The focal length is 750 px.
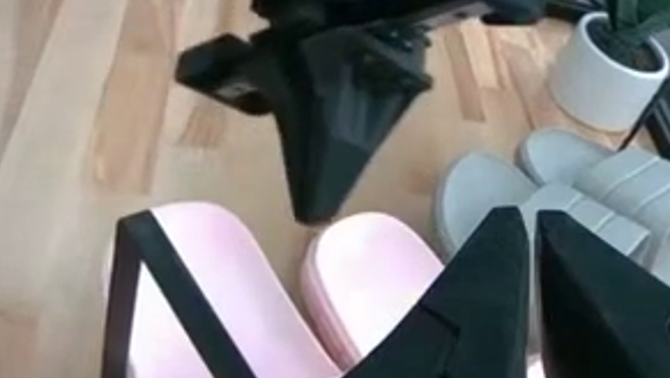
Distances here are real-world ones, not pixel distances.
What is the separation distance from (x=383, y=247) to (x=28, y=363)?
0.19m

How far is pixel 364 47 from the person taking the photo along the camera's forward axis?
12.29 inches

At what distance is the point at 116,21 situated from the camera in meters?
0.62

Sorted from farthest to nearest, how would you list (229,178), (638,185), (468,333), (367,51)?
(229,178) > (638,185) > (367,51) > (468,333)

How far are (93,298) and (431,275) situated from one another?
0.19m

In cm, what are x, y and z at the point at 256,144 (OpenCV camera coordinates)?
(-5.4, -3.4, 56.6)

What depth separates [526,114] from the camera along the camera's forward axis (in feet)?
2.23

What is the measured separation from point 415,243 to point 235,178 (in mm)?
154

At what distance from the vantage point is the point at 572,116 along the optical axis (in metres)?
0.69

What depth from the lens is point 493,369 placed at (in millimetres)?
63

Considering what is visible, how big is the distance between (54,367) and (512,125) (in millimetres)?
409

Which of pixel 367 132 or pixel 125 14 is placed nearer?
pixel 367 132

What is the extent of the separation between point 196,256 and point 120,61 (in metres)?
0.24

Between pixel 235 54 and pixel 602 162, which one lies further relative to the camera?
pixel 602 162

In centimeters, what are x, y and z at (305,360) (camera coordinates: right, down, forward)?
(-1.2, 8.3, 38.7)

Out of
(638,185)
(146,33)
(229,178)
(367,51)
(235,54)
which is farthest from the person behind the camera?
(146,33)

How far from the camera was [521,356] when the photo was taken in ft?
0.22

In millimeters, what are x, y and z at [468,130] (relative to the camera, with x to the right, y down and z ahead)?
(115, -50, 640)

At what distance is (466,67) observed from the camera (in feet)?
2.30

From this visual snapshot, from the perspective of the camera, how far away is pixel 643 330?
2.69 inches

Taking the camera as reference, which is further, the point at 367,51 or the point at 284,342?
the point at 284,342

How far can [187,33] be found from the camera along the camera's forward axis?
2.062 feet
